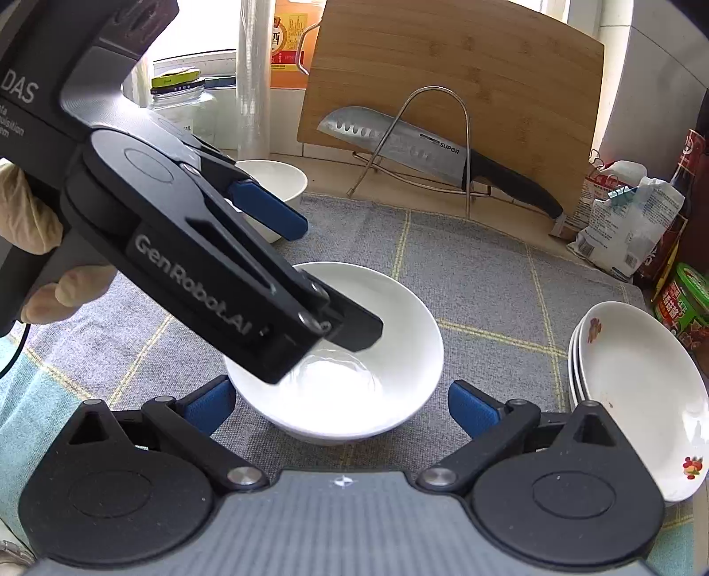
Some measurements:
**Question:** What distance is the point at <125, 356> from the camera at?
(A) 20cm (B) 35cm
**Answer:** A

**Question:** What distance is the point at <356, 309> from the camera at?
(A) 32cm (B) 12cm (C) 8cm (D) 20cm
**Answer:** B

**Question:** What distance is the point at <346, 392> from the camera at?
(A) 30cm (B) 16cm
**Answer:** B

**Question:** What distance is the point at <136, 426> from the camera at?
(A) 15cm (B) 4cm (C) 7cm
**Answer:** C

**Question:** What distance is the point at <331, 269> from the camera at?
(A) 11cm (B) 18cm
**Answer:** B

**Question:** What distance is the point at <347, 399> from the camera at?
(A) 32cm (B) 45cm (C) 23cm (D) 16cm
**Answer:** D

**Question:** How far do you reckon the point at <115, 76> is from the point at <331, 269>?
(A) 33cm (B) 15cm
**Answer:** B

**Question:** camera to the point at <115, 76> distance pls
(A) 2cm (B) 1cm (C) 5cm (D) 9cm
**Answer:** D

